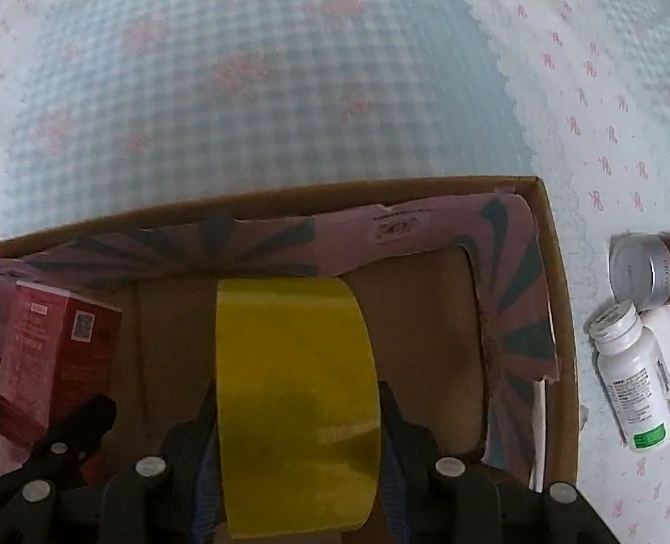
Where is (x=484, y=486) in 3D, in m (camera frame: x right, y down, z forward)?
(0.032, 0.044, 0.069)

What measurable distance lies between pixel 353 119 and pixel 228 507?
0.773 ft

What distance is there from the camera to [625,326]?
0.207 metres

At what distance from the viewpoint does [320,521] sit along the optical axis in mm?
96

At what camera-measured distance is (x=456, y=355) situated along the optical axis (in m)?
0.219

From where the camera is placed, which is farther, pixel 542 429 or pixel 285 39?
pixel 285 39

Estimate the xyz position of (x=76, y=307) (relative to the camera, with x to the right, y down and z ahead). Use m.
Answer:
(-0.115, 0.015, 0.148)

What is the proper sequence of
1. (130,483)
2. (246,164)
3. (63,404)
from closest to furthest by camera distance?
(130,483), (63,404), (246,164)

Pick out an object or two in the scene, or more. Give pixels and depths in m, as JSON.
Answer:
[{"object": "open brown cardboard box", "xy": [560, 305], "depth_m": 0.141}, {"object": "yellow tape roll", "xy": [296, 400], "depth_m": 0.097}]

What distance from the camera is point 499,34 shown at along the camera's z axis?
26.1 centimetres

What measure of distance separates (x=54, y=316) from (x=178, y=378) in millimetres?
95

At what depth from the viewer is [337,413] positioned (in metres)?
0.099

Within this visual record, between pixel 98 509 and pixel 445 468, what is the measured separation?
7.5cm

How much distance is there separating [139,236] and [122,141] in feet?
0.471

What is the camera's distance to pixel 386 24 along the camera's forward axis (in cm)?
26.3

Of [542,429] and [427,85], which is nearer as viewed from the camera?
[542,429]

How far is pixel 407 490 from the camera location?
2.85 inches

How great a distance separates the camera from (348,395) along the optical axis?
10.2 cm
